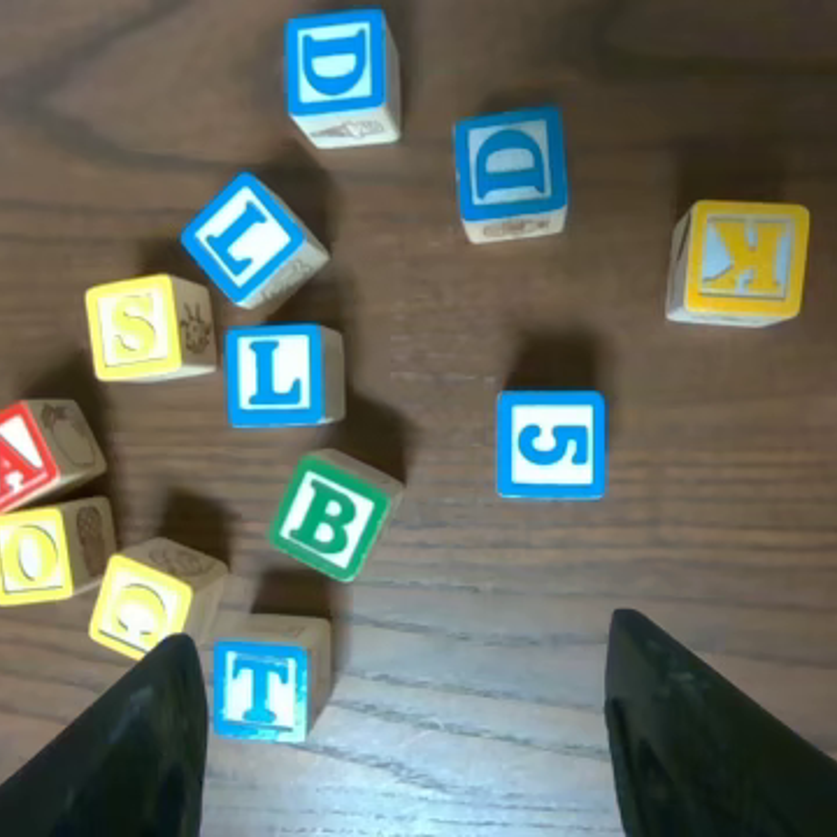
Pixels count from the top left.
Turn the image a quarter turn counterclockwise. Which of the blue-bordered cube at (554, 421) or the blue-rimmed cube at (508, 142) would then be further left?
the blue-rimmed cube

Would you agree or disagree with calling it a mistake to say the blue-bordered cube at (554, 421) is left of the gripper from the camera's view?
agree

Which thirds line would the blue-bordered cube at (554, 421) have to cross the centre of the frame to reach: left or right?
left

